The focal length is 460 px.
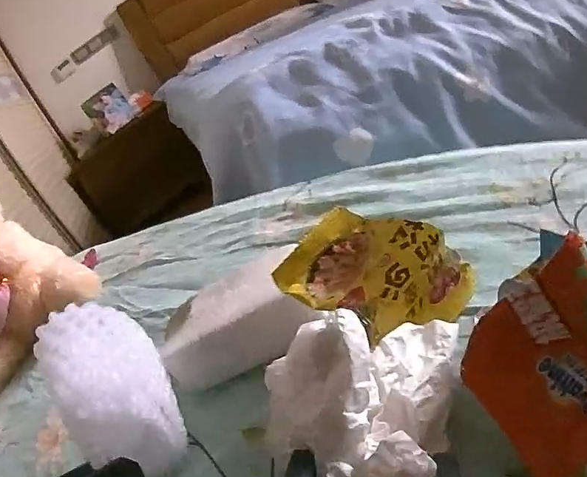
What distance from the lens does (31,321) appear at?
0.407m

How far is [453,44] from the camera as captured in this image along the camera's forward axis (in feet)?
1.451

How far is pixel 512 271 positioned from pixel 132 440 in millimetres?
174

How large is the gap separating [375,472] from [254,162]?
1.275 ft

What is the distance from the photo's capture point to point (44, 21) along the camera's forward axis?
1974mm

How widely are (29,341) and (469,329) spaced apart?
43.4 centimetres

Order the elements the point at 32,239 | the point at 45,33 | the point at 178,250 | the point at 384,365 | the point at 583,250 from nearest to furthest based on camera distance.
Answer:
the point at 583,250, the point at 384,365, the point at 178,250, the point at 32,239, the point at 45,33

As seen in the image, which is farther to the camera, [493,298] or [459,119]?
[459,119]

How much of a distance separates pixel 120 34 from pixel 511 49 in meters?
2.223

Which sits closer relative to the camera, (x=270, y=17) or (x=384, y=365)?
(x=384, y=365)

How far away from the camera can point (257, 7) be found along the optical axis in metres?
2.195

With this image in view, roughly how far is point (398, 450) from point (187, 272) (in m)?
0.262

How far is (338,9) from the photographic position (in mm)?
1811

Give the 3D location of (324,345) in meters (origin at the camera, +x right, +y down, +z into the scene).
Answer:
(0.008, 0.027, 0.114)

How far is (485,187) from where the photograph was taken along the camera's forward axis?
236 millimetres

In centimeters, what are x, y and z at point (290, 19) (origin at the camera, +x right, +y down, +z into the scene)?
(-5.2, -102.1, 194.2)

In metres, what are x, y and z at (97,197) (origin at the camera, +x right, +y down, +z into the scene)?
(-0.932, -0.236, 2.041)

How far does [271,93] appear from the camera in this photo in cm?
48.0

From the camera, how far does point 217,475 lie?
0.557ft

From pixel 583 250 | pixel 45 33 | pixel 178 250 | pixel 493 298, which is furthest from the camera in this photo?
pixel 45 33

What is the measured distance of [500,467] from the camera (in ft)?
0.378

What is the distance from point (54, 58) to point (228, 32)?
92.2 cm
